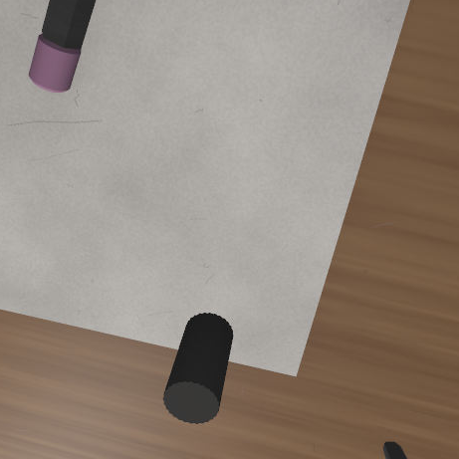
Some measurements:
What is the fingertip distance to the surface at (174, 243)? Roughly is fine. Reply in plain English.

2 in from the fingertips.

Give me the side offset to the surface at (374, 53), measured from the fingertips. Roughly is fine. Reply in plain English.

Looks like 2 in right.

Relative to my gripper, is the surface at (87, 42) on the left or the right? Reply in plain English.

The answer is left.

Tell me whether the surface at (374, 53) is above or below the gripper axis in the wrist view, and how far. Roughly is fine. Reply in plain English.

The surface at (374, 53) is 4 in up.

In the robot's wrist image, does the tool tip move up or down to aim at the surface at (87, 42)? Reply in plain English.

In the picture, up.

